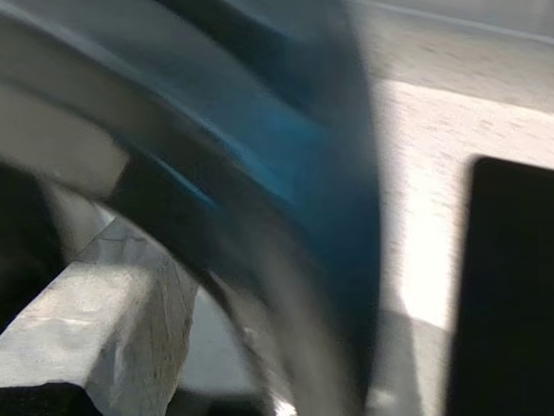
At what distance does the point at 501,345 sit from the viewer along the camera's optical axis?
1.008ft

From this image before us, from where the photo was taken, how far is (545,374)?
296 mm

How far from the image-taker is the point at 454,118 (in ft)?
1.267

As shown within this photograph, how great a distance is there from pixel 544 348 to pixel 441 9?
20.2 cm

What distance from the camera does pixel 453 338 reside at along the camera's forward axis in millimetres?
311

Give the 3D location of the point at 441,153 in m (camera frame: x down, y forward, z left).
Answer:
(-0.035, 0.377, -0.104)

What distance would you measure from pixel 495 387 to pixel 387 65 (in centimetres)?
20.9

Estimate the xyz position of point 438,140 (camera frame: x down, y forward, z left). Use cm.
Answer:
(-4.3, 38.2, -10.3)

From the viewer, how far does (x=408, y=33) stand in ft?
1.209

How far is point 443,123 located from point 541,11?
9.1cm

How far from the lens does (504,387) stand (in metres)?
0.294

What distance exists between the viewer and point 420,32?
1.202 ft

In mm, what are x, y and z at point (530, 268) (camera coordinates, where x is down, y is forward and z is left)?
(35, 332, -144)

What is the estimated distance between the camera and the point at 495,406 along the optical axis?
290 mm

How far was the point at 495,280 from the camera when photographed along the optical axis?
0.329m

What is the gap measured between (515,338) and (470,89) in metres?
0.166
